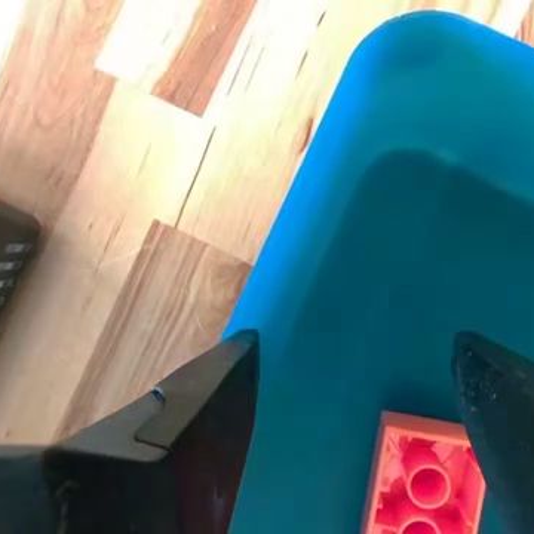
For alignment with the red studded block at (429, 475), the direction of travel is right.
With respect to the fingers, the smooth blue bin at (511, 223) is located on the right.
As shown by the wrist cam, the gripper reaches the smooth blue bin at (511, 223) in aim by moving up.
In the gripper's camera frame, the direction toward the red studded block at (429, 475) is down.
